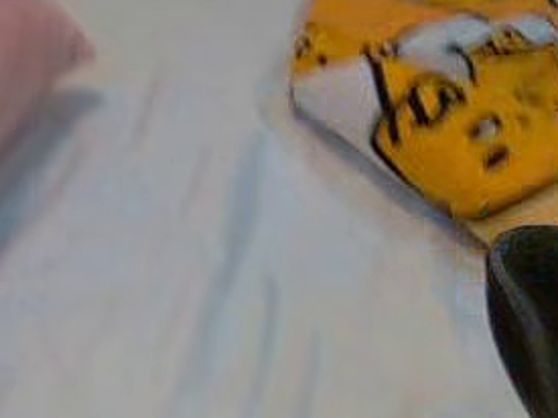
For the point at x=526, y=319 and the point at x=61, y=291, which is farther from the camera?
The point at x=61, y=291
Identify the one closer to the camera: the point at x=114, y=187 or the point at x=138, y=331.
The point at x=138, y=331
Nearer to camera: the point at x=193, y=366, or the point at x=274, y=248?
The point at x=193, y=366
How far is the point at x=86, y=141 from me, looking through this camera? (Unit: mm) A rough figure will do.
457 mm
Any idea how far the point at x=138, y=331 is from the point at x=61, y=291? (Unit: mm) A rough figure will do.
42 mm
